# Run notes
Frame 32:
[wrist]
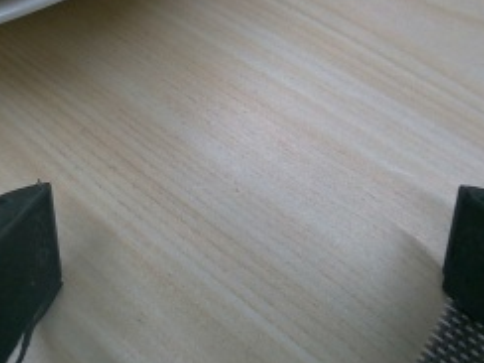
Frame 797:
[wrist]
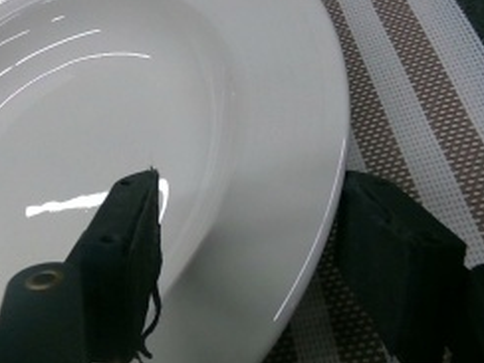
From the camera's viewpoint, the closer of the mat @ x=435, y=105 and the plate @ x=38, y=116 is the mat.
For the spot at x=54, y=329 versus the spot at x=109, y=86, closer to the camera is the spot at x=54, y=329.
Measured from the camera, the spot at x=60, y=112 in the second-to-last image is 12cm away.
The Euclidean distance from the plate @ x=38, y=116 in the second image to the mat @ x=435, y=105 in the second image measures 16cm.
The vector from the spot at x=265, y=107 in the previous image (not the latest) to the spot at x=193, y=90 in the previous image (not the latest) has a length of 2cm.
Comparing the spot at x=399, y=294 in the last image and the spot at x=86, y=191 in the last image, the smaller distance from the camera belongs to the spot at x=399, y=294 in the last image.
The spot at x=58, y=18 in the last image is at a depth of 18cm.
